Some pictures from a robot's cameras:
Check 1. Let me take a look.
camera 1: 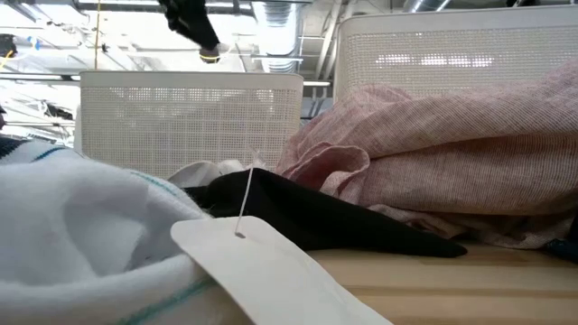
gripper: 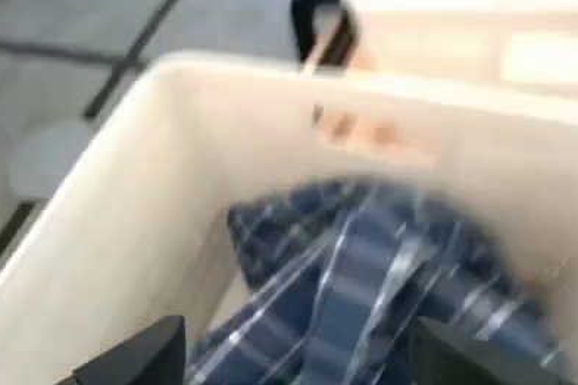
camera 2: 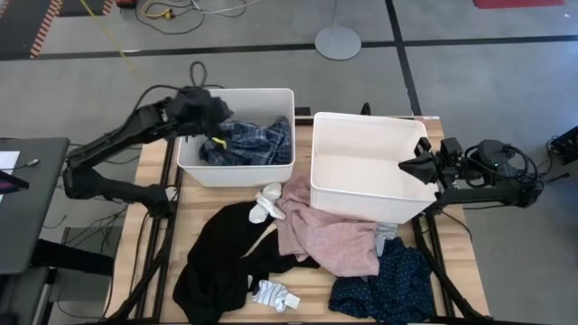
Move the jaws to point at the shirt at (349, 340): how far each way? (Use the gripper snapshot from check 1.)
Move 3.8 cm right and 7.2 cm down.
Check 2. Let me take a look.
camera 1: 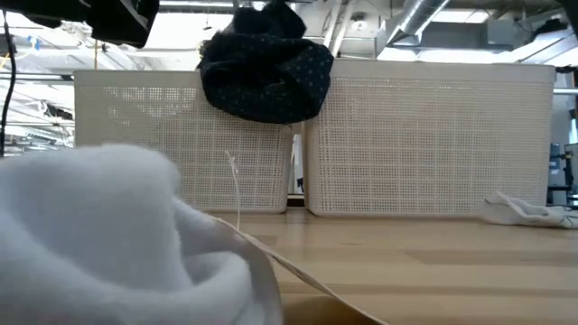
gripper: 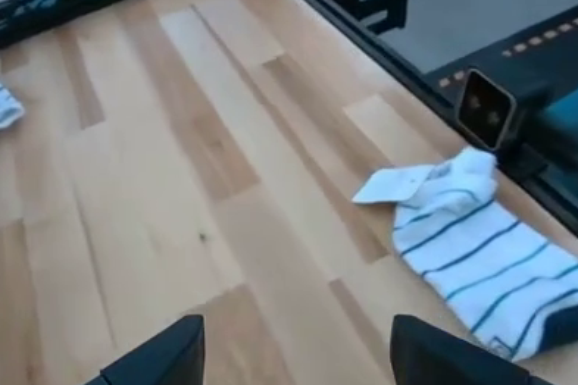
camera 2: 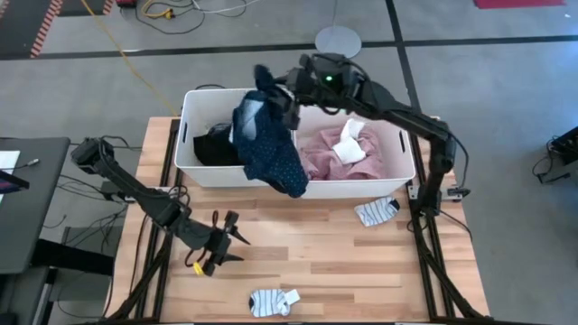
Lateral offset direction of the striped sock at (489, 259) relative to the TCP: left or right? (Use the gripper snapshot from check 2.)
Hmm, right.
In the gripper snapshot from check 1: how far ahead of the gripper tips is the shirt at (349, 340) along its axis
About 12.5 cm.
